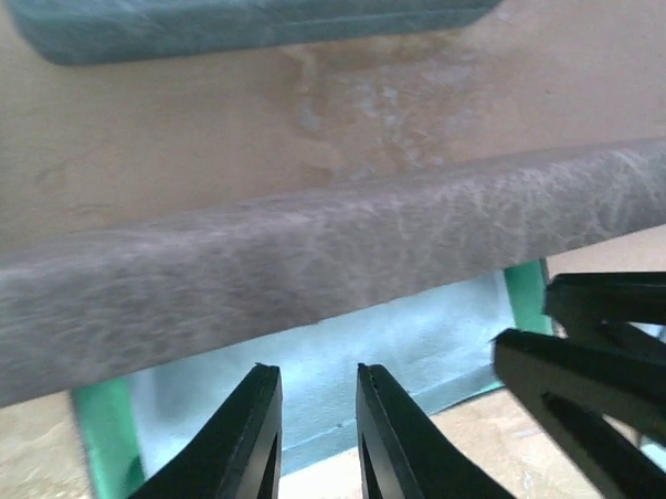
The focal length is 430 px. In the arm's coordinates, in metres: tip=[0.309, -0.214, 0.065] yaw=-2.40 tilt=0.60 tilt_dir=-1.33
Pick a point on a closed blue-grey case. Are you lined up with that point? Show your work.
Closed blue-grey case: at (259, 7)
Going straight down, the gripper lands at: (273, 348)
Offset right in the image ~ -0.010 m
Offset up in the image ~ 0.099 m
Image right, in the arm's axes = (cos(yaw), sin(yaw)) = (cos(-2.40), sin(-2.40)) = (-0.737, -0.675)
Image up, in the arm's axes = (-sin(yaw), cos(yaw)) = (0.675, -0.737)
Move = offset right * image right + offset up * image up = -0.010 * (-0.737, -0.675) + 0.099 * (0.675, -0.737) = (0.074, -0.066) m
New position = tip + move = (0.309, -0.214) + (0.074, -0.066) = (0.383, -0.280) m
Length of the move = sqrt(0.074**2 + (-0.066)**2) = 0.099 m
Lined up (within 0.02 m)? 0.099 >= 0.02, so no
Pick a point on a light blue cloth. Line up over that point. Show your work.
Light blue cloth: at (379, 339)
Going straight down, the gripper lands at: (273, 348)
Offset right in the image ~ 0.039 m
Offset up in the image ~ 0.001 m
Image right, in the arm's axes = (cos(yaw), sin(yaw)) = (cos(-2.40), sin(-2.40)) = (-0.737, -0.675)
Image up, in the arm's axes = (-sin(yaw), cos(yaw)) = (0.675, -0.737)
Move = offset right * image right + offset up * image up = 0.039 * (-0.737, -0.675) + 0.001 * (0.675, -0.737) = (-0.028, -0.027) m
New position = tip + move = (0.309, -0.214) + (-0.028, -0.027) = (0.281, -0.241) m
Length of the move = sqrt((-0.028)**2 + (-0.027)**2) = 0.039 m
Lined up already (within 0.02 m)? 0.039 >= 0.02, so no
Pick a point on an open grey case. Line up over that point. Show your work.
Open grey case: at (292, 261)
Going straight down, the gripper lands at: (273, 348)
Offset right in the image ~ -0.015 m (as if seen from straight overhead; perspective puts the point's pixel right of the landing spot)
Offset up in the image ~ 0.028 m
Image right, in the arm's axes = (cos(yaw), sin(yaw)) = (cos(-2.40), sin(-2.40)) = (-0.737, -0.675)
Image up, in the arm's axes = (-sin(yaw), cos(yaw)) = (0.675, -0.737)
Move = offset right * image right + offset up * image up = -0.015 * (-0.737, -0.675) + 0.028 * (0.675, -0.737) = (0.030, -0.011) m
New position = tip + move = (0.309, -0.214) + (0.030, -0.011) = (0.339, -0.225) m
Length of the move = sqrt(0.030**2 + (-0.011)**2) = 0.032 m
Lined up already (within 0.02 m)? 0.032 >= 0.02, so no
